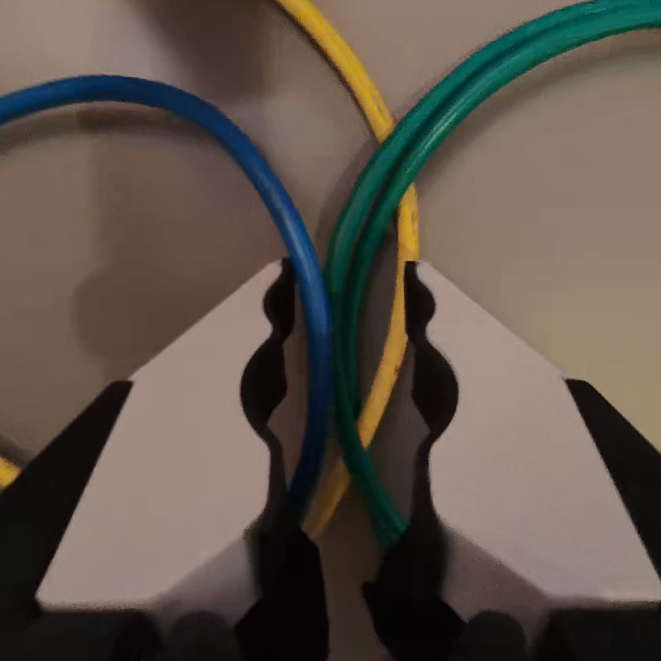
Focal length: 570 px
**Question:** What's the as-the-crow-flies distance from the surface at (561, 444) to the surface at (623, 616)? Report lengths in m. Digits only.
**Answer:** 0.025

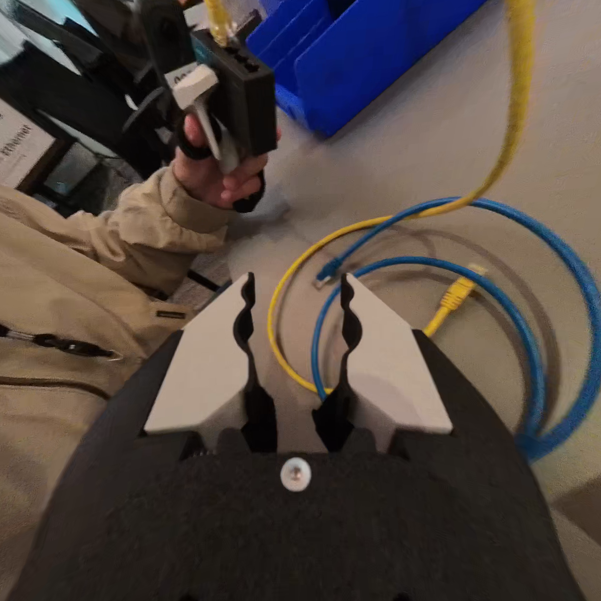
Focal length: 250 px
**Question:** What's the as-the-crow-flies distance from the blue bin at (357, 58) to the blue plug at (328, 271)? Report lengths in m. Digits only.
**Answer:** 0.260

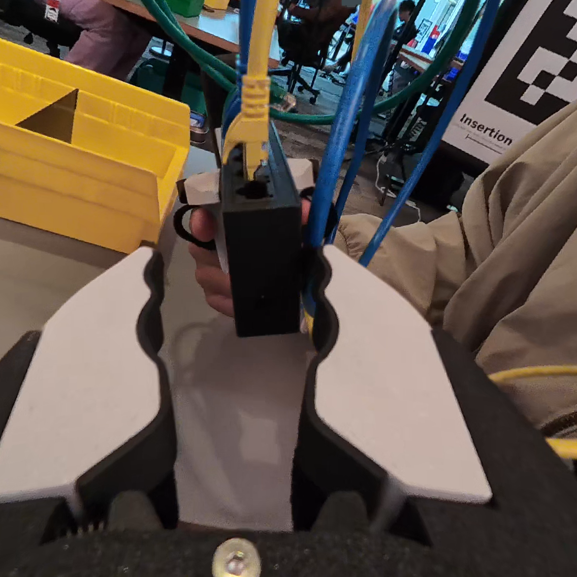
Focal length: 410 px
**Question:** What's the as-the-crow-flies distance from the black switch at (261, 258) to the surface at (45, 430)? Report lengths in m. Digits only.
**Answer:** 0.083

